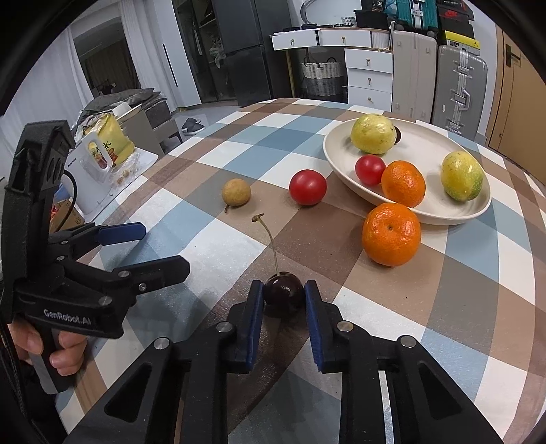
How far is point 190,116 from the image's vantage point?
2.230 metres

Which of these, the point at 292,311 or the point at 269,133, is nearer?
the point at 292,311

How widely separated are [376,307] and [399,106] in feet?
5.088

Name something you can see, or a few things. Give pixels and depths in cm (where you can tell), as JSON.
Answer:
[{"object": "cream bowl", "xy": [341, 160], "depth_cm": 21.2}, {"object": "small tan longan", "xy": [235, 192], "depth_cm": 18.1}, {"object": "red tomato", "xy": [307, 187], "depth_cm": 16.4}, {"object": "loose tangerine", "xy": [391, 234], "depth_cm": 11.4}, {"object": "checked desk", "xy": [478, 279]}]

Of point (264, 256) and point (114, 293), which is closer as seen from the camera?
point (114, 293)

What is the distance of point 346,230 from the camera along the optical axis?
160 mm

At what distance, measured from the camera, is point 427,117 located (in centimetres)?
100.1

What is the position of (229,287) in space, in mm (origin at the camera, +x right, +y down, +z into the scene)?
(-39, 37, 144)

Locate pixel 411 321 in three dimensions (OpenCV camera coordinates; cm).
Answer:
(8.2, 5.4, 10.7)

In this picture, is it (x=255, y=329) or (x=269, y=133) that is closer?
(x=255, y=329)

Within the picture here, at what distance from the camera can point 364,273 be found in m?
0.135

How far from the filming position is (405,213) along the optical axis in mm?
114

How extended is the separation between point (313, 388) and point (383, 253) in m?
0.090

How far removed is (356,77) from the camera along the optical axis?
111.0cm

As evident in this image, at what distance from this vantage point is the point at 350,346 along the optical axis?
64 millimetres

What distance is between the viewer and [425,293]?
116mm

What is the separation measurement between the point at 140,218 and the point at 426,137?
394mm

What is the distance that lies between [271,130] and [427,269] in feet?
0.961
